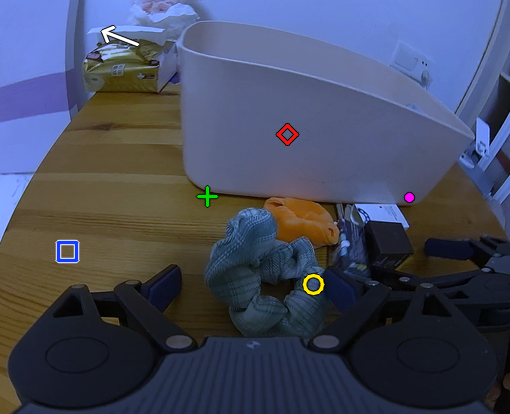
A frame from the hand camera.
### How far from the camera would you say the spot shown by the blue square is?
0.148 m

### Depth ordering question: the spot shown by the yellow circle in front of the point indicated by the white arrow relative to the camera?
Yep

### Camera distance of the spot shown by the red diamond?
0.158 m

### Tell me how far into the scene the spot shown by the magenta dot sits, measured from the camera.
0.233 m

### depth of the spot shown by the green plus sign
0.212 m

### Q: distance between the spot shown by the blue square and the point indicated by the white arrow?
0.319 m

